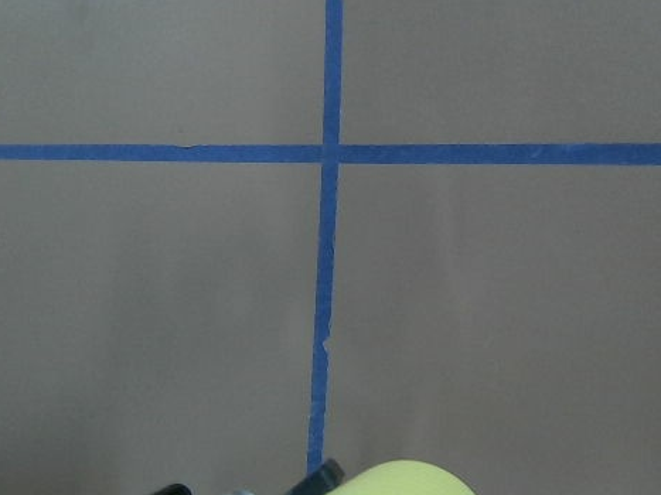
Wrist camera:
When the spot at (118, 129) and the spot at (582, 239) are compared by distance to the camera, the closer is the spot at (582, 239).
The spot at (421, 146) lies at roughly 13.3 in from the camera.
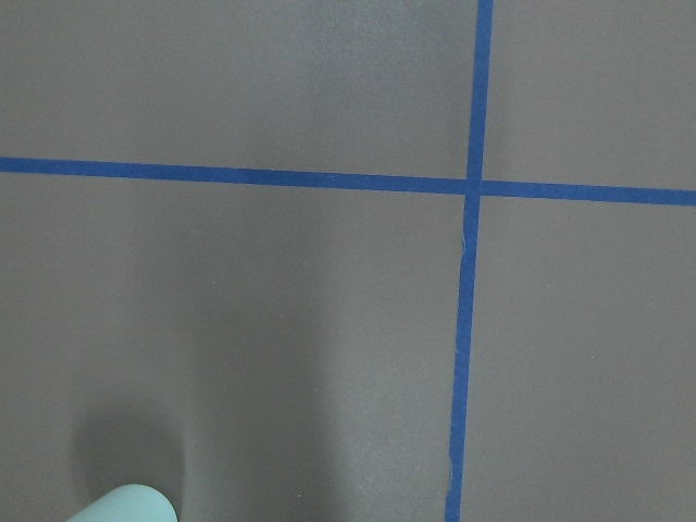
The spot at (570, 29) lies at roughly 12.8 in from the camera.
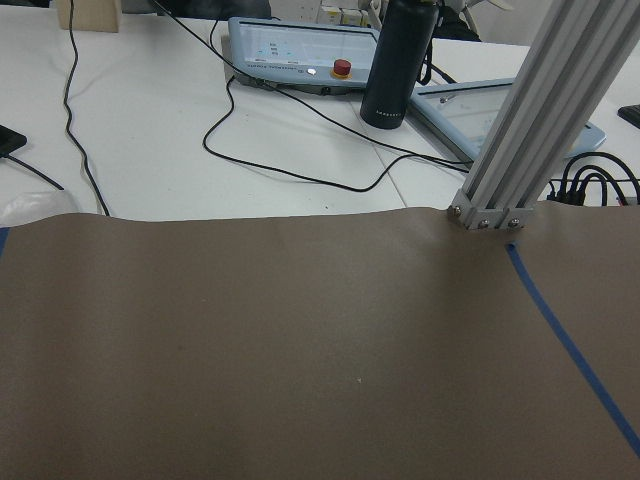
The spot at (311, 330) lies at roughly 12.6 in from the camera.
